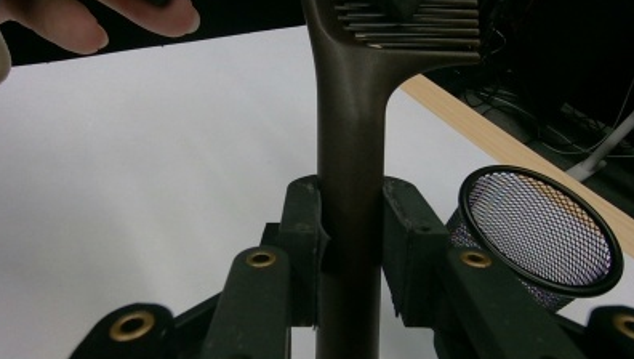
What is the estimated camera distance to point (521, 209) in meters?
0.23

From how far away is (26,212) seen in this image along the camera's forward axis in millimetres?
262

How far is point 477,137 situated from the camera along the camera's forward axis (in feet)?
1.50

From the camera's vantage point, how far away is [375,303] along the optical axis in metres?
0.09

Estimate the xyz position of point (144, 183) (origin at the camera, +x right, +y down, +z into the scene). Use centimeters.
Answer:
(-14.8, 0.4, 29.8)

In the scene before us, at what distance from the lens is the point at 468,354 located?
0.06 m

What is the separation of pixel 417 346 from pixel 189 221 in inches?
7.60

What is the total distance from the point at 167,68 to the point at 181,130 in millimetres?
121

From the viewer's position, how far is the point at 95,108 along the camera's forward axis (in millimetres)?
355

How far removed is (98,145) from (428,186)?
12.46 inches

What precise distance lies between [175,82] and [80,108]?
0.10 meters

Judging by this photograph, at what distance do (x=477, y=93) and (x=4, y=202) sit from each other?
1978 mm

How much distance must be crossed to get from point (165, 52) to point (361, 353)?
1.528 feet

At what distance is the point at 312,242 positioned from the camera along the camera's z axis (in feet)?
0.24

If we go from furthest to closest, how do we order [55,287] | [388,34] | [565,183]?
[565,183] → [55,287] → [388,34]

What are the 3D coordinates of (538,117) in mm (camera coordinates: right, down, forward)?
(1038, -288, 1613)

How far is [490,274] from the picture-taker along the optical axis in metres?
0.07

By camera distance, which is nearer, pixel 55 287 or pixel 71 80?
pixel 55 287

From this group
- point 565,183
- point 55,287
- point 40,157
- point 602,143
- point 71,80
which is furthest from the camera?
point 602,143

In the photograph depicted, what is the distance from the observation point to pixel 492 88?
74.75 inches

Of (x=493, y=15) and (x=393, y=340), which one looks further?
(x=493, y=15)

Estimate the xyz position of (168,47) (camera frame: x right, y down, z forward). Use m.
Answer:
(-0.195, -0.174, 0.458)

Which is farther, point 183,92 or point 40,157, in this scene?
point 183,92
